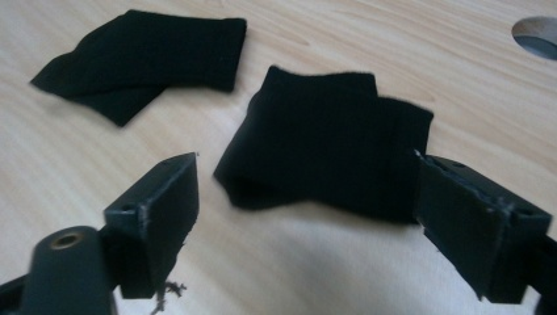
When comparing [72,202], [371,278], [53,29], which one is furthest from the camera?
[53,29]

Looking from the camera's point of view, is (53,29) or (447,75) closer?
(447,75)

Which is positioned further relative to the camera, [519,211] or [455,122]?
[455,122]

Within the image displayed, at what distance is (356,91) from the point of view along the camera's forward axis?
0.583 ft

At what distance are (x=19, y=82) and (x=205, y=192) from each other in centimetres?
18.6

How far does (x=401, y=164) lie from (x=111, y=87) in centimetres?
18.8

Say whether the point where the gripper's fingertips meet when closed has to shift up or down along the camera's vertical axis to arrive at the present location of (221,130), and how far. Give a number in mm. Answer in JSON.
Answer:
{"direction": "up", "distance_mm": 24}

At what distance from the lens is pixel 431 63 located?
0.203 meters

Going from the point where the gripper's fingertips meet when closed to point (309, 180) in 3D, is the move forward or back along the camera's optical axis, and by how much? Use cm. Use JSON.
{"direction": "forward", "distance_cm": 4.2}

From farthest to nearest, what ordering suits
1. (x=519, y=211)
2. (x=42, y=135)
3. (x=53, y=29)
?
(x=53, y=29)
(x=42, y=135)
(x=519, y=211)

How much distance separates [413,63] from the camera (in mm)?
204

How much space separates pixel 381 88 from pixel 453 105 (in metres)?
0.046

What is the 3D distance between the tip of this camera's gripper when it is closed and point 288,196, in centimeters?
4.6

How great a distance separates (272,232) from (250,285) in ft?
0.089

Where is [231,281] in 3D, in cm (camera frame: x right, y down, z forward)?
(-2.2, 6.0, 13.8)

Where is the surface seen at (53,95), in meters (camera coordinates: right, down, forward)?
(-0.151, -0.042, 0.190)

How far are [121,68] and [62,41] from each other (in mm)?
101

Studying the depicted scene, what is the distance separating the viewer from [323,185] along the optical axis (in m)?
0.153

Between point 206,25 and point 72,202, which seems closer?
point 72,202

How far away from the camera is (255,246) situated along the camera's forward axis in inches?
5.72

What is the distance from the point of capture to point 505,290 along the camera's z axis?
6.6cm

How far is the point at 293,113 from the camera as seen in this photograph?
169 mm

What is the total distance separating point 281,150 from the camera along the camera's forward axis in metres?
0.160

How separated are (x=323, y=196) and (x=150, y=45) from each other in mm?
160

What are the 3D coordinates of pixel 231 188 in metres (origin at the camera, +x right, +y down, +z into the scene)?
(-0.026, 0.018, 0.161)

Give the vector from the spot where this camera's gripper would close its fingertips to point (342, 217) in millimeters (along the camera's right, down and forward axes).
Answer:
(25, 25, 38)

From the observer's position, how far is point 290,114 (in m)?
0.169
